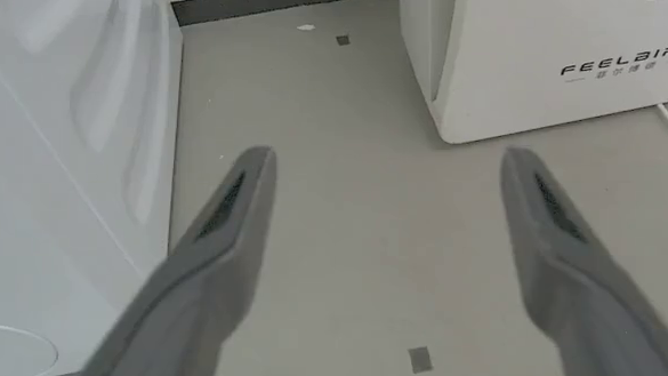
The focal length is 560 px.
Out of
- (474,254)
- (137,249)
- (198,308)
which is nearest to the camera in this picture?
(198,308)

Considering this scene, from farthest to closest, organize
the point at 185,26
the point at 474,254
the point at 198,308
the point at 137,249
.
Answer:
1. the point at 185,26
2. the point at 474,254
3. the point at 137,249
4. the point at 198,308

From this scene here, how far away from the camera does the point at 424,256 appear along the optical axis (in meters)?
0.546

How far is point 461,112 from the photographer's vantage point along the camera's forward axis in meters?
0.561

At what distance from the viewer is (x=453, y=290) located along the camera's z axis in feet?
1.711

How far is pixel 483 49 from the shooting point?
19.28 inches

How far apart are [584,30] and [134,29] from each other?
1.468 ft

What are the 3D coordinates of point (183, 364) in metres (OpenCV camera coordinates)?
(-0.019, 0.022, 0.075)

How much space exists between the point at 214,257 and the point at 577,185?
21.66 inches

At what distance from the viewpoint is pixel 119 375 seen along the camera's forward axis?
0.071 metres

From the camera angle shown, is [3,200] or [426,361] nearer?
[3,200]

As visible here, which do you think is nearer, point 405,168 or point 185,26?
point 405,168

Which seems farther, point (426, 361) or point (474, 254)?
point (474, 254)

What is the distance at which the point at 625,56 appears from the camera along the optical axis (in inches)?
20.53

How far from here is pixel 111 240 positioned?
435mm

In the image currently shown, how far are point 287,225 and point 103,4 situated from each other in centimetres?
27.1

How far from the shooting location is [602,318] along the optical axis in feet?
0.249

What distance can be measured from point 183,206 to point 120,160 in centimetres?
14.2

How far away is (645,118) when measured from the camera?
0.607m

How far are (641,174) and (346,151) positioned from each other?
0.316m

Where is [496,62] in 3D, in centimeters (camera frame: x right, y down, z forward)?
(15.1, -11.7, 50.5)

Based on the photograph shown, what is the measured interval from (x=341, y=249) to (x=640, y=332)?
1.622 feet

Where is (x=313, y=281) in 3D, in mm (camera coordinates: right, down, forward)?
(-18, 87, 546)
